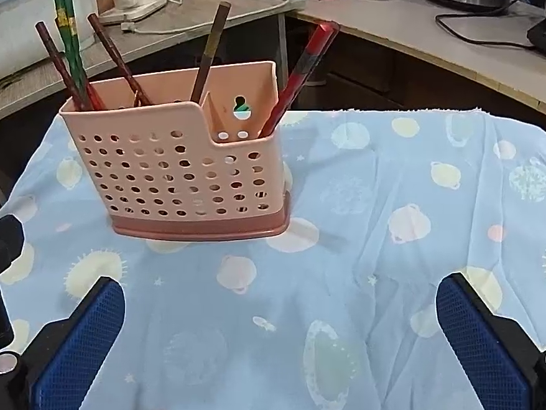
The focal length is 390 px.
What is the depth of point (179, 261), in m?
0.341
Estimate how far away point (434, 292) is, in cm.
28.5
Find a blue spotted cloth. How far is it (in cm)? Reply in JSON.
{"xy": [279, 405], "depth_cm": 23.2}
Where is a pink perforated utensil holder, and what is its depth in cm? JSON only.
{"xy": [179, 169], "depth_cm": 31.2}
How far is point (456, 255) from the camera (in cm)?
31.0
